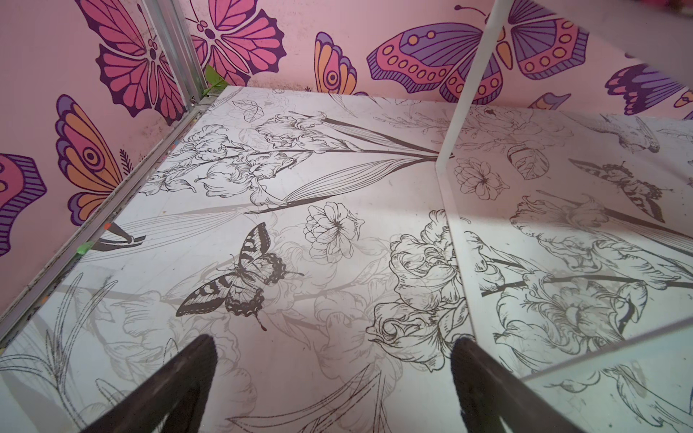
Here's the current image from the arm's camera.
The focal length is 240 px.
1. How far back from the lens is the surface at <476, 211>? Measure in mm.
241 millimetres.
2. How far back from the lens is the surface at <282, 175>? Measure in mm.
266 millimetres.
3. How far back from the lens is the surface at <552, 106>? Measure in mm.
397 millimetres.
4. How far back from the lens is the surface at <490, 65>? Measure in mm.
368 millimetres.
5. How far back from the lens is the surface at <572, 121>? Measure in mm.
352 millimetres.
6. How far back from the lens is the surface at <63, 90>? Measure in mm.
243 millimetres.
